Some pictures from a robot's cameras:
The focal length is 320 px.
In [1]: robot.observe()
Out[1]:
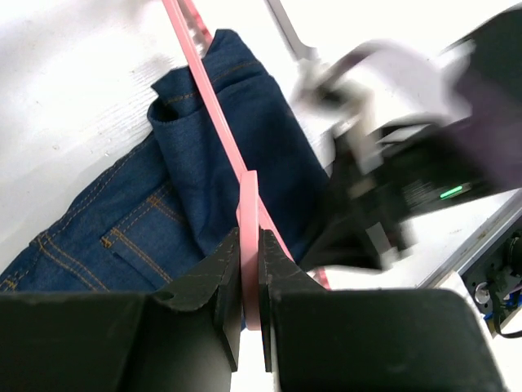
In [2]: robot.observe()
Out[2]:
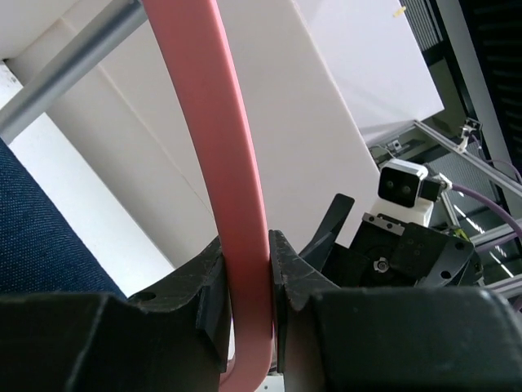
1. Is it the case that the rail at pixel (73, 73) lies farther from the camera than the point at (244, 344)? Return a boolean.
True
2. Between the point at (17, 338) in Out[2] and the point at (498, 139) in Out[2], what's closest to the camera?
It's the point at (17, 338) in Out[2].
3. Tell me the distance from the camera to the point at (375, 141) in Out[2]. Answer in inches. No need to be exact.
Roughly 80 in.
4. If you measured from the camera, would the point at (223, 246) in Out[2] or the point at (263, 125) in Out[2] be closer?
That's the point at (223, 246) in Out[2].
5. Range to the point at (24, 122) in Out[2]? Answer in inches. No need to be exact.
Maybe 11 in.
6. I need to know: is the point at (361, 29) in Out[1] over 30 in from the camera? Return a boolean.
False
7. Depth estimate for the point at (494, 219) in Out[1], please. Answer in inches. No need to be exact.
Around 17 in.
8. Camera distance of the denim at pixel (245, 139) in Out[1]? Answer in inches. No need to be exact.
Looks like 12 in.
